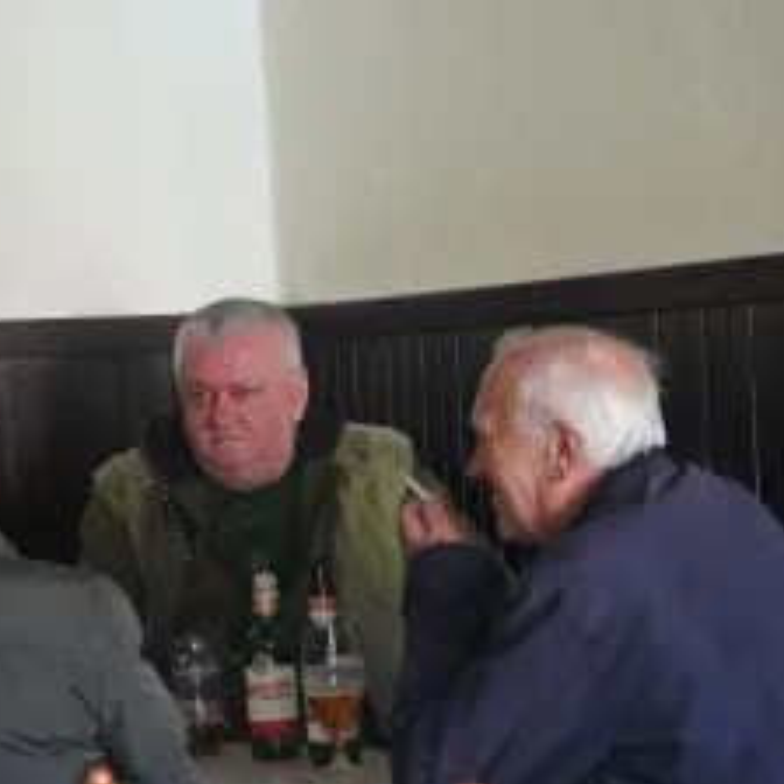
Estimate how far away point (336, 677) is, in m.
2.731
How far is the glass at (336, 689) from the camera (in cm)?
269.7
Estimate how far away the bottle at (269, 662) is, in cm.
281.6
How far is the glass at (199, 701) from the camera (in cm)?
283.7
